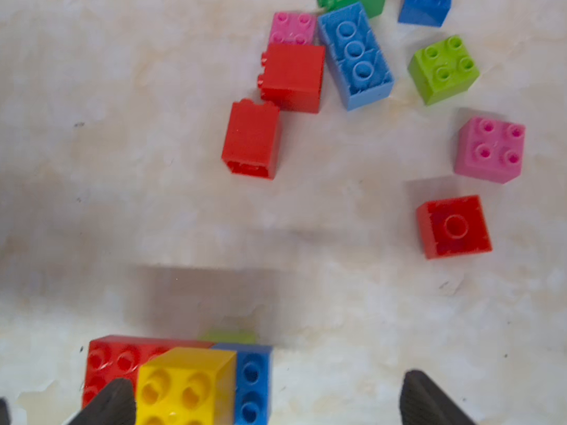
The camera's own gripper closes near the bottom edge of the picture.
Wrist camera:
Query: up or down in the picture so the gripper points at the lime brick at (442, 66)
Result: up
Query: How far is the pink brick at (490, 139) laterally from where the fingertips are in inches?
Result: 5.5 right
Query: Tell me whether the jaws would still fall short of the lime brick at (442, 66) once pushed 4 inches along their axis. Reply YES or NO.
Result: YES
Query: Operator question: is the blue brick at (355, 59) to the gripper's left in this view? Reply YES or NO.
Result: NO
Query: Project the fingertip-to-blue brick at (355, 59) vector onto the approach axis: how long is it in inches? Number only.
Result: 7.6
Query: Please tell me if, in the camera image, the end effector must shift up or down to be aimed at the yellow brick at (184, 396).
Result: down
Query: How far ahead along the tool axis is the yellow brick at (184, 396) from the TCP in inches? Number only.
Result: 1.1
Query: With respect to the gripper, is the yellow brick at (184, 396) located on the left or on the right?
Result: left
